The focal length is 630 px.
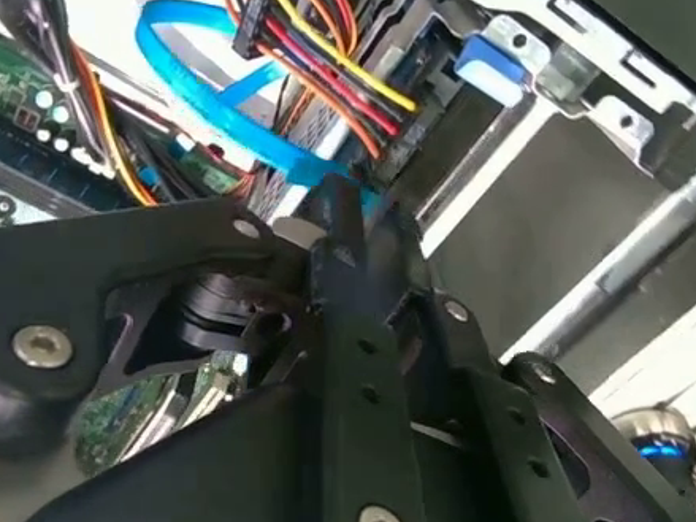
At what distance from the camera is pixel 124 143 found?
25.7 cm

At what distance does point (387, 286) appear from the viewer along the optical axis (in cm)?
13.4

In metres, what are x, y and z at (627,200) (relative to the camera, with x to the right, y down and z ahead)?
(0.080, -0.017, 0.182)

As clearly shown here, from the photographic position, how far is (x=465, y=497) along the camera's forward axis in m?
0.084

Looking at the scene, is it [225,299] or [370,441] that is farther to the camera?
[225,299]

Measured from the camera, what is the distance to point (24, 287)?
73 mm

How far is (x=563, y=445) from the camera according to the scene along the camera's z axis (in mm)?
108

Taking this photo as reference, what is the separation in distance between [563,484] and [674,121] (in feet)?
0.349

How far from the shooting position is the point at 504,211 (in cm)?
27.4

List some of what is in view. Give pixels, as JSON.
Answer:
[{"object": "looped blue data cable", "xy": [214, 89]}]

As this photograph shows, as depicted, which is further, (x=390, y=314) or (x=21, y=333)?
(x=390, y=314)

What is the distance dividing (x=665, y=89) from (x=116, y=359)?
130 mm

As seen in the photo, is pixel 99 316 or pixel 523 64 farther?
pixel 523 64

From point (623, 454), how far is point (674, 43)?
8.6cm

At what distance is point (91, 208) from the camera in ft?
0.973

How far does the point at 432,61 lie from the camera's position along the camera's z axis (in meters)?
0.159

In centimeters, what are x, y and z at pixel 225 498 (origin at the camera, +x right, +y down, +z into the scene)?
(-1.3, 2.5, 6.7)
